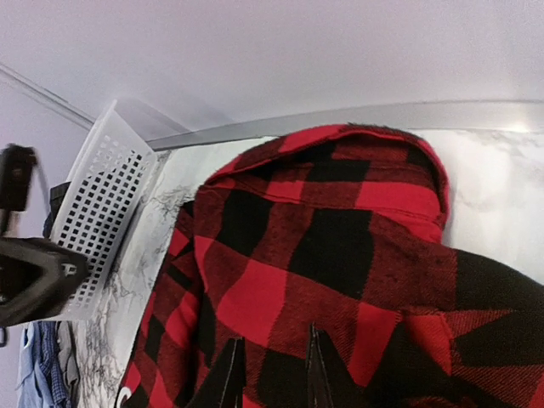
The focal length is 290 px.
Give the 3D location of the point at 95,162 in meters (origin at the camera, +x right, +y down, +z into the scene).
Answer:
(-0.213, -0.049, 0.324)

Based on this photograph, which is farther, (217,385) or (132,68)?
(132,68)

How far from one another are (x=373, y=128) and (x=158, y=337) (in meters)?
0.192

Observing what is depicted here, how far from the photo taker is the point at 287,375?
11.6cm

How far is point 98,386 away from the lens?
0.932 ft

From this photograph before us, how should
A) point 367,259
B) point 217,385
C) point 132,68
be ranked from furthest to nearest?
point 132,68 > point 367,259 > point 217,385

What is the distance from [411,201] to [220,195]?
134 mm

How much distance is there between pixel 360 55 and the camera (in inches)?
5.78

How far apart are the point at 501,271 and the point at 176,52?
25.5 centimetres

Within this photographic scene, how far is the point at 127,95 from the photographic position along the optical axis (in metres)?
0.357

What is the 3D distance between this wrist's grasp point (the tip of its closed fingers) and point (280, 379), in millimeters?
39

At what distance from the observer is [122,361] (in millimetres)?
258

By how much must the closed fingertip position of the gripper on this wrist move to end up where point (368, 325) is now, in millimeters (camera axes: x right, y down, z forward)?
(39, -5, 8)

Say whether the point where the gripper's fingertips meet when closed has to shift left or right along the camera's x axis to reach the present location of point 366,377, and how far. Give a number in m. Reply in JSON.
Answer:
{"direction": "right", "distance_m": 0.037}

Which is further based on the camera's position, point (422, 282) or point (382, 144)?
point (382, 144)

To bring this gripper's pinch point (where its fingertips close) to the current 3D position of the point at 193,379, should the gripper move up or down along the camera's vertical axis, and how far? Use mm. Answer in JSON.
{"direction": "down", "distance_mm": 63}

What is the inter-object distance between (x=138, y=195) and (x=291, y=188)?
0.977 feet

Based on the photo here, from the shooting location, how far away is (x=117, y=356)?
0.890 feet

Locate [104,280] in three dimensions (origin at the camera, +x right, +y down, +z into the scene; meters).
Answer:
(-0.233, 0.114, 0.374)

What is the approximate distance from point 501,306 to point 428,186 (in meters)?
0.053

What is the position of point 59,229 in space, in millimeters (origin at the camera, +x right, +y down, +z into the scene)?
(-254, 35, 301)

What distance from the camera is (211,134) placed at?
1.087 ft

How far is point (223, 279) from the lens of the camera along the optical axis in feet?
0.552

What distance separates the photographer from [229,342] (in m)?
0.085

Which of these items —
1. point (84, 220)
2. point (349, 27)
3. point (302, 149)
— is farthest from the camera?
point (84, 220)

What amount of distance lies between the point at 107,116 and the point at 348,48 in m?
0.299

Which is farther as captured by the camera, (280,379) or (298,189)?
(298,189)
